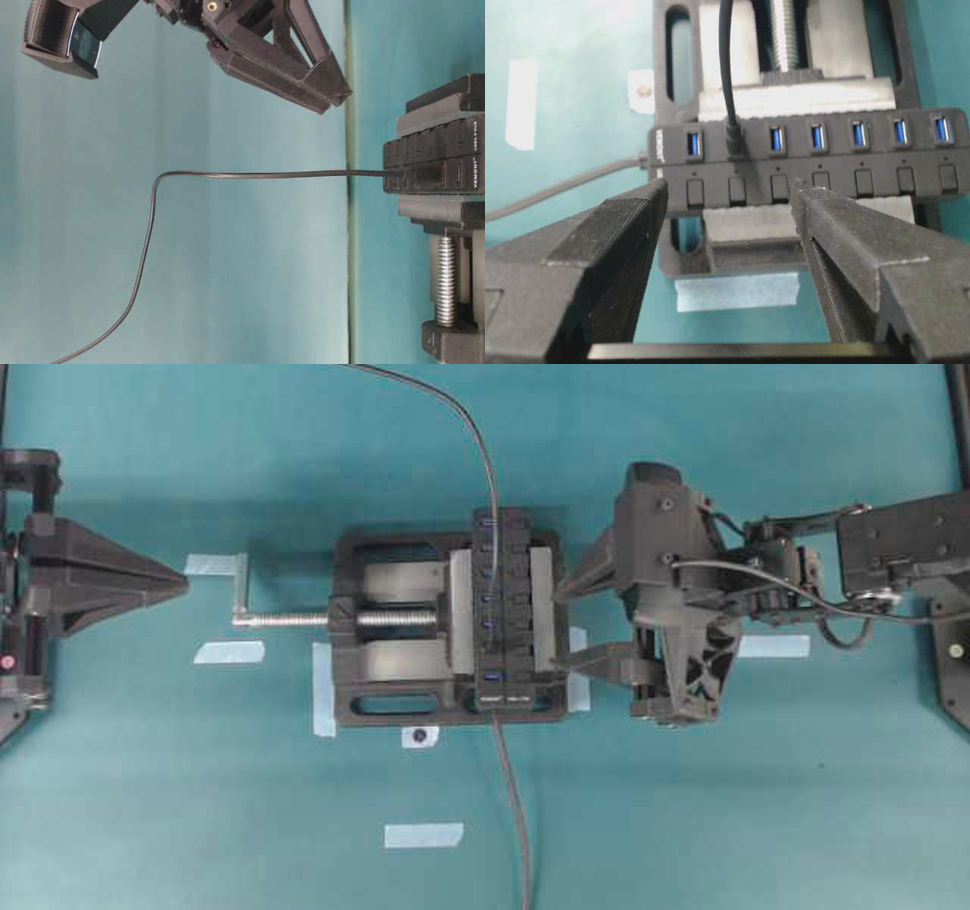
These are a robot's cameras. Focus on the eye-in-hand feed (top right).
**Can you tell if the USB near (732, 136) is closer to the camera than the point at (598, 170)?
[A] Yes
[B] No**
[A]

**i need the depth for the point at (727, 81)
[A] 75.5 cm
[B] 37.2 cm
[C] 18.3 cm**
[C]

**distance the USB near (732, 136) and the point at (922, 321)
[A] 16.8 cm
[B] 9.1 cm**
[A]

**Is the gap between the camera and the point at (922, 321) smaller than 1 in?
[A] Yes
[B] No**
[B]

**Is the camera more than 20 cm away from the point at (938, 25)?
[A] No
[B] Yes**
[B]

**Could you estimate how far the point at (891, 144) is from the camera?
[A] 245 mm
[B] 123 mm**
[A]

